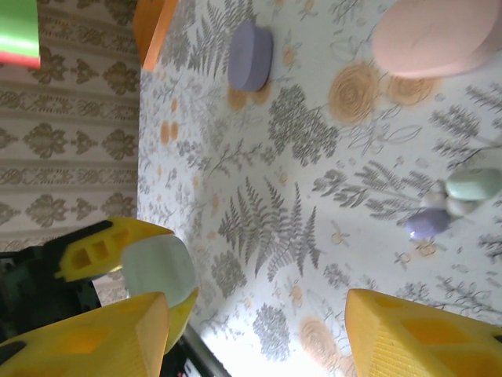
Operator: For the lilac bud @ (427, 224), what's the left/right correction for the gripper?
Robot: Roughly 3.6 in right for the lilac bud @ (427, 224).
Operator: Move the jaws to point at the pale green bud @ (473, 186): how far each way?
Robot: That's 4.1 in right and 0.4 in up.
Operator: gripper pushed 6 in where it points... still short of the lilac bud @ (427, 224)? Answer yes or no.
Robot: no
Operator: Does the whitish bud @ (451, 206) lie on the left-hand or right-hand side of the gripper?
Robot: Right, no doubt.
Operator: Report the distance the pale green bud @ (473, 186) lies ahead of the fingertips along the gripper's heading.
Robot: The pale green bud @ (473, 186) is 2.4 in ahead.
